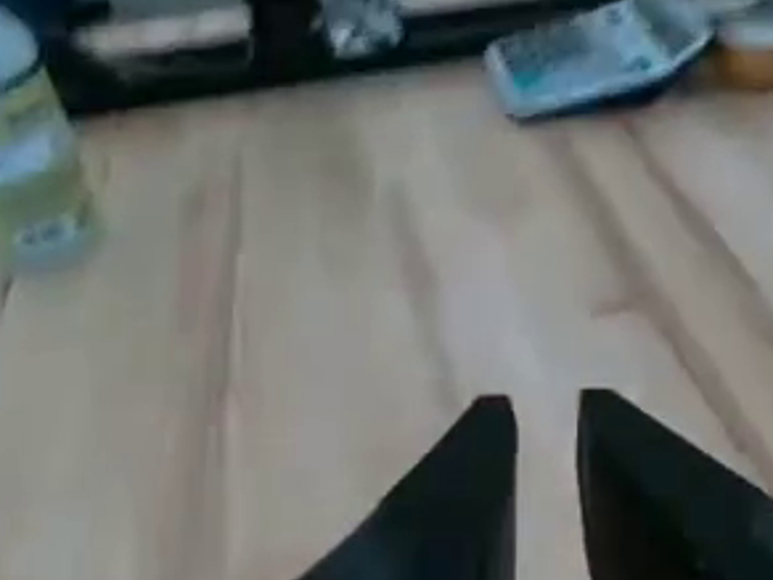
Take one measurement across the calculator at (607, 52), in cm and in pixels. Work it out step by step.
True size ~ 16.6 cm
Edges: (497, 94), (705, 15)
Size in the image = sqrt((705 - 497)**2 + (94 - 15)**2) = 222 px
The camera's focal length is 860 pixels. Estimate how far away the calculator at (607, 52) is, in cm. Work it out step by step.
Depth = focal length * true size / size in the image = 860 * 16.6 / 222 = 64.3 cm
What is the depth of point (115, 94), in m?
0.64
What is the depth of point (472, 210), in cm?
52.4
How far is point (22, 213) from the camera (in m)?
0.46
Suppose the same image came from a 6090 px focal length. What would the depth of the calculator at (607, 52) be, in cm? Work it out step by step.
Depth = focal length * true size / size in the image = 6090 * 16.6 / 222 = 455.4 cm
